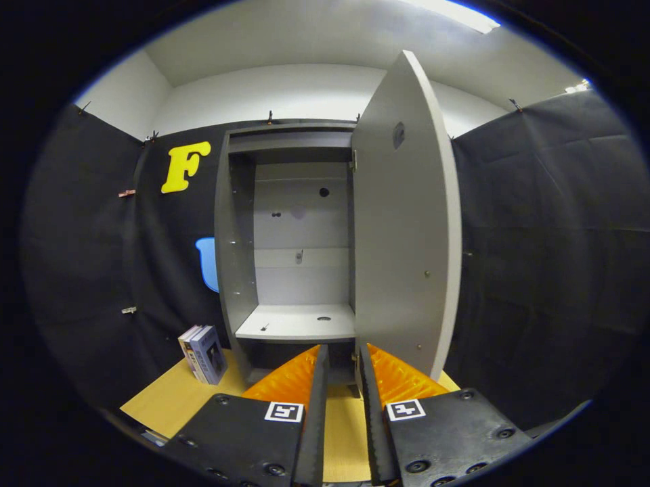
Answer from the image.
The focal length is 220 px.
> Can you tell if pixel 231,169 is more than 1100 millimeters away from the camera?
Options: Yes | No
No
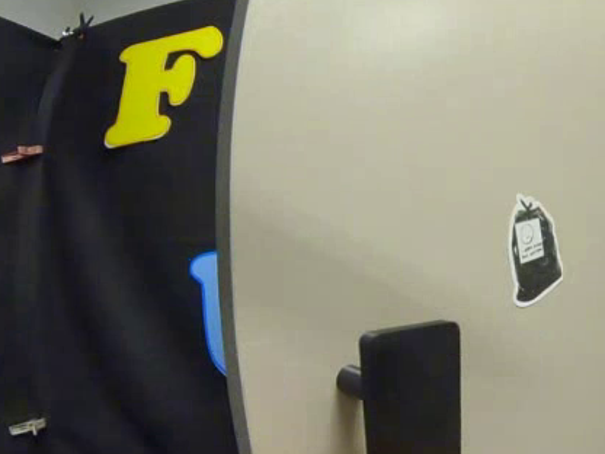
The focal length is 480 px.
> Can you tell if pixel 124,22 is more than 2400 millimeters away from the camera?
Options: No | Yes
No
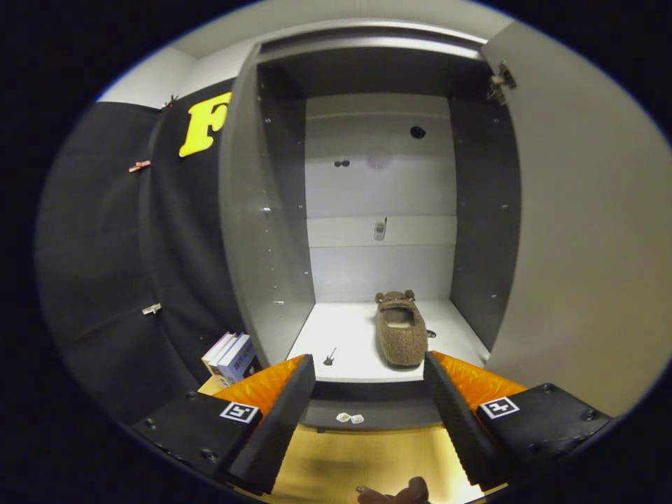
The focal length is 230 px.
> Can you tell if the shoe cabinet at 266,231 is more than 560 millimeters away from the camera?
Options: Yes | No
No
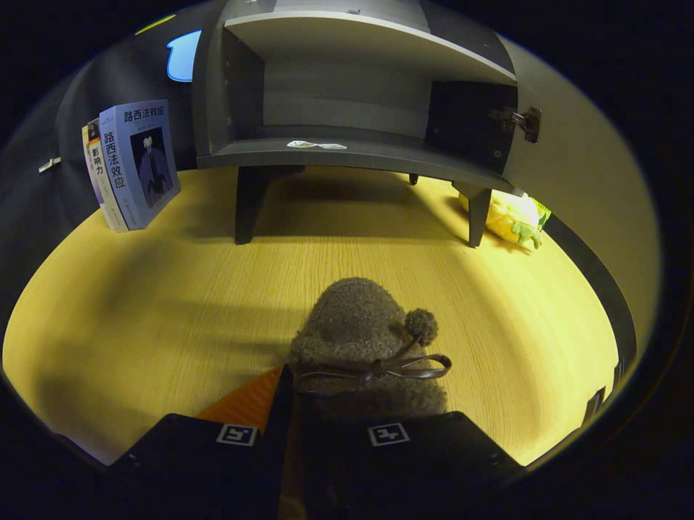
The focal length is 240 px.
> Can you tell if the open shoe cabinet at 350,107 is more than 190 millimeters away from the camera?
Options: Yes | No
Yes
